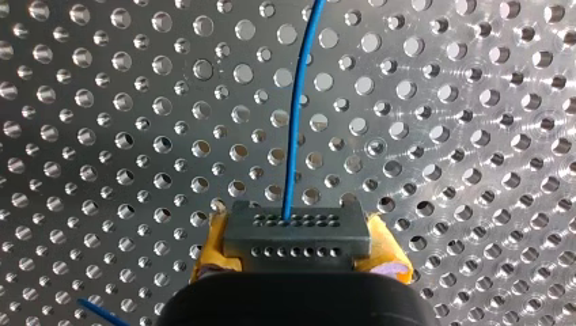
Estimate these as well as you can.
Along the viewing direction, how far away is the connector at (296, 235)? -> 0.12 m
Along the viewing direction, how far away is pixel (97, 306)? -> 0.25 m
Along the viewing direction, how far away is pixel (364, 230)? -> 0.12 m
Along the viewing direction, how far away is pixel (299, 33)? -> 0.19 m
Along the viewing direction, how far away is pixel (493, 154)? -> 0.21 m
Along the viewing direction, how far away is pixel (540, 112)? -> 0.20 m
